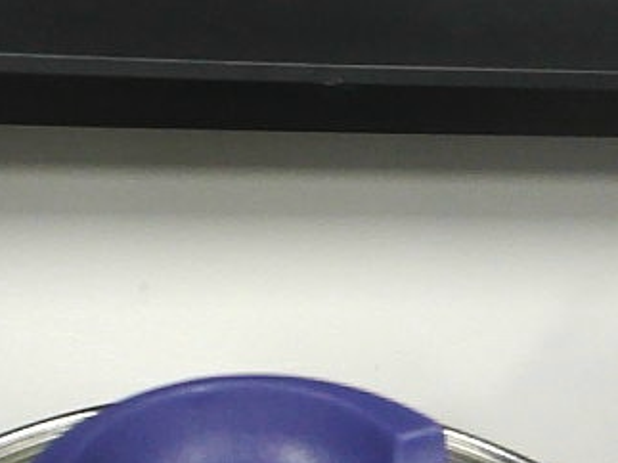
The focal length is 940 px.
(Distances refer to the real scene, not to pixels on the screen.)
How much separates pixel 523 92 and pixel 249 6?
0.096 metres

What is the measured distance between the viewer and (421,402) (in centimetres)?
41.9

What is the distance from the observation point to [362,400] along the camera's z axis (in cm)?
12.2

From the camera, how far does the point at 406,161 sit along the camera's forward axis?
39.3 cm

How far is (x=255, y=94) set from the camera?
1.007 ft

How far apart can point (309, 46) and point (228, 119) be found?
37 millimetres

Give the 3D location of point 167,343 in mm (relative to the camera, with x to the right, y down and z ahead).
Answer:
(-59, 47, 390)

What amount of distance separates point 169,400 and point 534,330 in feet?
1.062

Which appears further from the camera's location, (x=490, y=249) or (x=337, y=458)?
(x=490, y=249)

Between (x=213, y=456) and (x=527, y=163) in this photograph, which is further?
(x=527, y=163)

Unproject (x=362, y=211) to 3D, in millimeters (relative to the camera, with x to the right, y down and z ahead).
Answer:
(22, -8, 394)

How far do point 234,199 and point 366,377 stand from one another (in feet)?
0.326

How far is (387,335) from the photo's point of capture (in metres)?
0.408

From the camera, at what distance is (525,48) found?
33.5 cm

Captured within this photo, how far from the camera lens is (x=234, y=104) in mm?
307

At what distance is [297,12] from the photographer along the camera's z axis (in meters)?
0.322

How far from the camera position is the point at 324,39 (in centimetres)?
32.0

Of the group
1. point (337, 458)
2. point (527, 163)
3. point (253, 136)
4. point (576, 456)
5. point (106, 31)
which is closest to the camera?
point (337, 458)

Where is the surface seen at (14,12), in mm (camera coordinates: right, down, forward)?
(-94, -69, 301)

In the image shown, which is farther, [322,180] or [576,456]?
[576,456]

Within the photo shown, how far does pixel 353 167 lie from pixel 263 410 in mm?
272

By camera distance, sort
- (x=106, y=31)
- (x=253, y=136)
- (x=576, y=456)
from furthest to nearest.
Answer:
(x=576, y=456) → (x=253, y=136) → (x=106, y=31)
